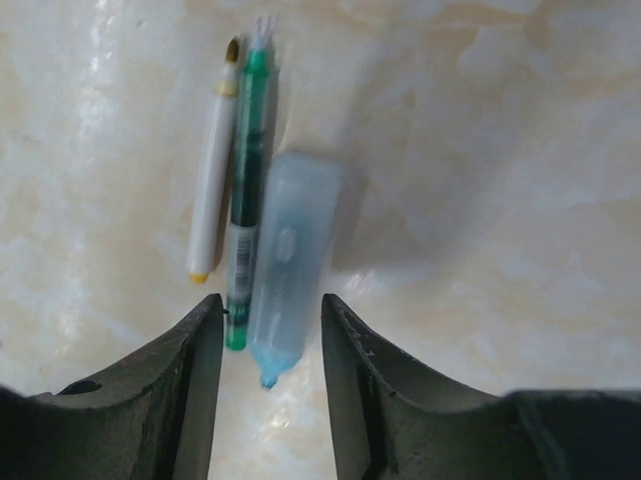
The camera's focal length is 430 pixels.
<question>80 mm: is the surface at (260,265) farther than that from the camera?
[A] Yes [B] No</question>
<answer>[A] Yes</answer>
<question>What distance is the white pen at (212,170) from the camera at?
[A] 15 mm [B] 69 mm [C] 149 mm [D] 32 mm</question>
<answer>[C] 149 mm</answer>
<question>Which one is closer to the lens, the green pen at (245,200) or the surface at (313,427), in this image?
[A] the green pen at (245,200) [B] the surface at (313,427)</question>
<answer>[A] the green pen at (245,200)</answer>
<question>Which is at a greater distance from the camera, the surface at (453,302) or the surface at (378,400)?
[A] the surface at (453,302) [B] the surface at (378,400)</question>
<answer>[A] the surface at (453,302)</answer>
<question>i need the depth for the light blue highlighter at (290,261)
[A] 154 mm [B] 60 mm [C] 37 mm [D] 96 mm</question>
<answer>[A] 154 mm</answer>
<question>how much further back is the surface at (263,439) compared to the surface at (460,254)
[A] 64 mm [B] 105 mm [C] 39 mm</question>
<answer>[A] 64 mm</answer>
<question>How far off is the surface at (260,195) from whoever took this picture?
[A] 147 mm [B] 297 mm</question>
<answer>[A] 147 mm</answer>
